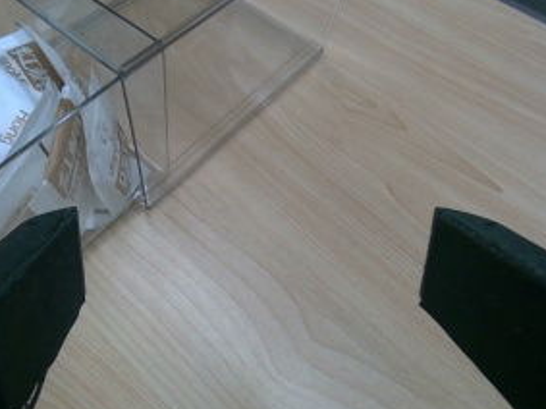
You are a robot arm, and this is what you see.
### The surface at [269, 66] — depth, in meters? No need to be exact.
0.26 m

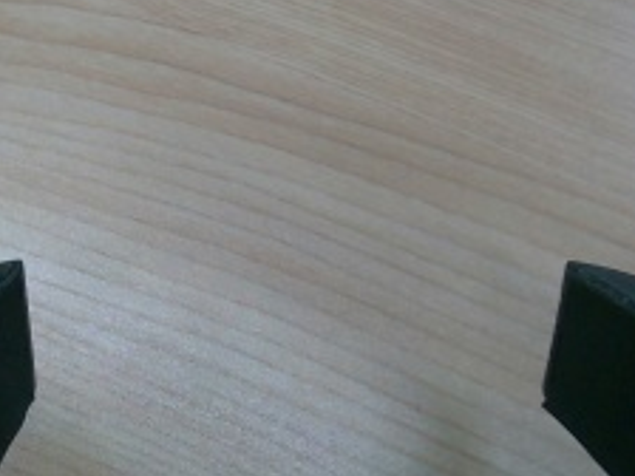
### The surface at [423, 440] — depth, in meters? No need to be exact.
0.12 m

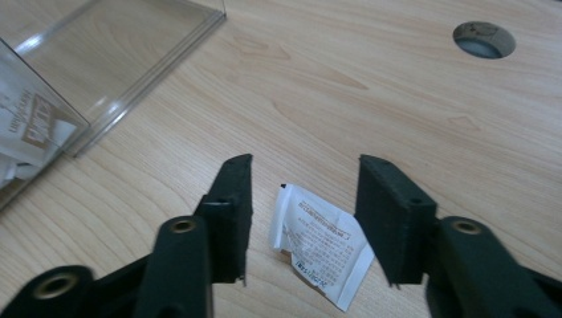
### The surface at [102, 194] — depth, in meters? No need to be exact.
0.20 m

